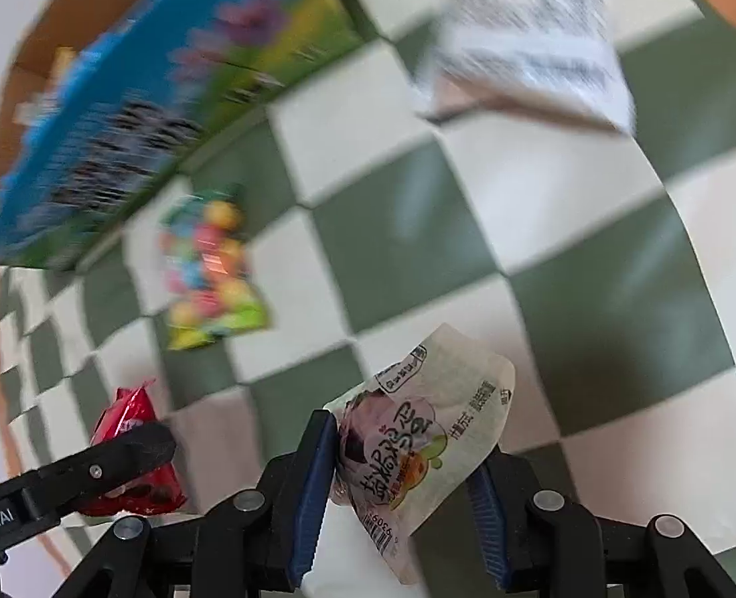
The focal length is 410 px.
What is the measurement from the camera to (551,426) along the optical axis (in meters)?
0.178

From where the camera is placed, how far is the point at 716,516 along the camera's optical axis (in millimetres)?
128

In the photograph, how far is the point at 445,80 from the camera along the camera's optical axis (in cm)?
20.5

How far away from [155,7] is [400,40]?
0.147 meters

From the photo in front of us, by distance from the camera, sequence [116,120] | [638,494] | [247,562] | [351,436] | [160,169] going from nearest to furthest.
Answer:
[247,562], [351,436], [638,494], [116,120], [160,169]

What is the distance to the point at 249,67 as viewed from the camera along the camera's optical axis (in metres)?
0.218

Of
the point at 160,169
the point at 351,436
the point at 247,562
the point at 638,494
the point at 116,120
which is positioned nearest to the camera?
the point at 247,562

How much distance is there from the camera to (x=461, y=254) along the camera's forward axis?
0.657ft

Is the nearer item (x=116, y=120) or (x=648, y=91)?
(x=648, y=91)

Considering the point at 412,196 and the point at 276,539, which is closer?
the point at 276,539

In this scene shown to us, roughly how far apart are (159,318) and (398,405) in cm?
25.7

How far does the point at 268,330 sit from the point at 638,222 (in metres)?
0.215

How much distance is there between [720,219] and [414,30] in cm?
20.4

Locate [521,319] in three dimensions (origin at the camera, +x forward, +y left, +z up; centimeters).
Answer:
(18.8, -7.3, -1.0)

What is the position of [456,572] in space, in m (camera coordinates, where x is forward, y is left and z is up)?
(0.192, -0.047, -0.154)

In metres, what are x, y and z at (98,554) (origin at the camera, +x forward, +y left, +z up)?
(0.055, 0.053, -0.048)

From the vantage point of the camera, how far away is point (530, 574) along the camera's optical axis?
0.059m

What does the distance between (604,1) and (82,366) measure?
538 mm

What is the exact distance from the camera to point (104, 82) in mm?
166

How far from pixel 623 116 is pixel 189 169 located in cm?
29.2

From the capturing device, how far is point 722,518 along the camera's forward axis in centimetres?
12.6

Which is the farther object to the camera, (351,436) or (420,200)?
(420,200)

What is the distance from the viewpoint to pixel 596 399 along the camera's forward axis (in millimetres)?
169
